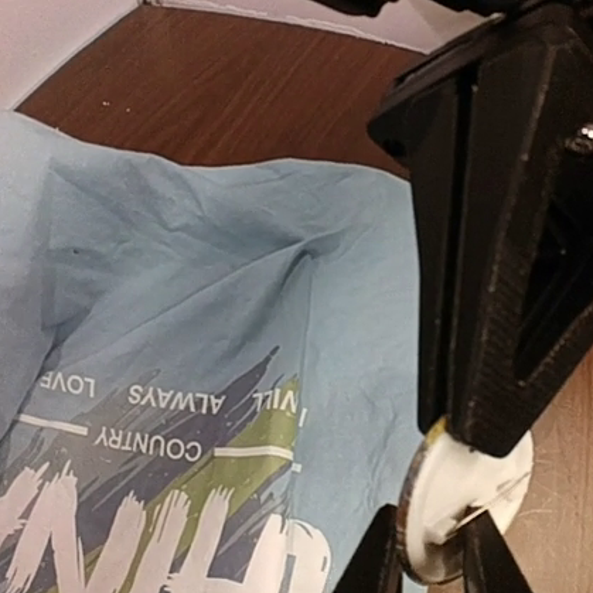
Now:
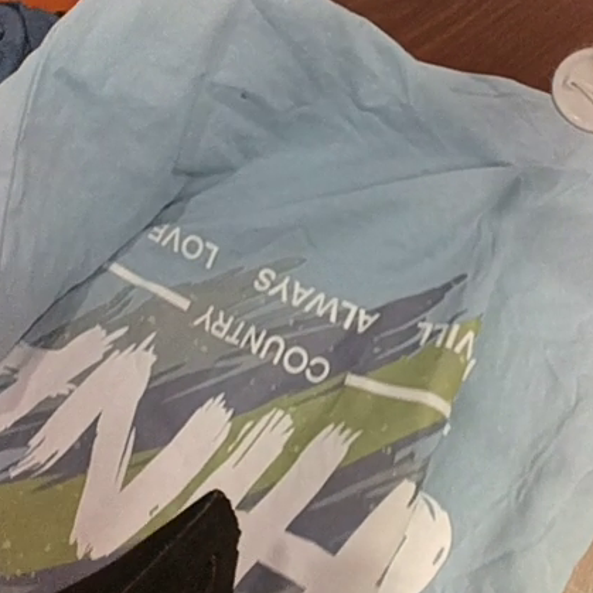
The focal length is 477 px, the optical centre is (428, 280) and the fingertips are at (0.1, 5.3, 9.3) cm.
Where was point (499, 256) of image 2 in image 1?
[302, 322]
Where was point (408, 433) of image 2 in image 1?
[264, 480]
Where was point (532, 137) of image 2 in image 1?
[316, 207]
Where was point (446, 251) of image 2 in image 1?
[261, 331]
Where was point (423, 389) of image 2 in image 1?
[266, 445]
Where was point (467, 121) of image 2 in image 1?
[256, 212]
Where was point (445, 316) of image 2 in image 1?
[269, 384]
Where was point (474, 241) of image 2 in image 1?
[280, 316]
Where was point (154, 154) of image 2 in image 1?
[24, 322]
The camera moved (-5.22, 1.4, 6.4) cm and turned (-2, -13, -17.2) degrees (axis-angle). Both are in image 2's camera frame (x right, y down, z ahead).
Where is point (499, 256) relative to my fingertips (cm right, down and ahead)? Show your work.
In image 1: (302, 322)
Lens distortion: small
With the camera's turn undone = (302, 322) rotated by (2, 13, 17.2) degrees = (408, 282)
Shift in x = 408 - 499 = -91 px
Pixels from centre = 408 - 428 = -20 px
Depth = (focal length * move right - pixels from centre * move ahead) / shift = (477 * (-5.22) - (-20) * 6.4) / (-91) = (-2489.94 - (-128)) / (-91) = -2361.94 / (-91) = 26.0 cm
Right of the camera = (x - centre x) * depth / focal length = (499 - 428) * 26.0 / 477 = 3.9 cm
Down from the camera = (y - centre y) * depth / focal length = (256 - 280) * 26.0 / 477 = -1.3 cm
From the fingertips = (right, down, depth) - fingertips = (3.9, -1.3, 26.0) - (0.1, 5.3, 9.3) = (3.8, -6.6, 16.7) cm
Between the fingers? no
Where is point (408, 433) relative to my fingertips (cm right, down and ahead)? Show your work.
In image 1: (264, 480)
Lens distortion: too large to triangulate
Depth by eye: about 18.7 cm
Right of the camera: about -0.8 cm
Down from the camera: about 6.2 cm
From the fingertips = (right, down, depth) - fingertips = (-0.8, 6.2, 18.7) - (0.1, 5.3, 9.3) = (-0.9, 0.9, 9.4) cm
Between the fingers? no
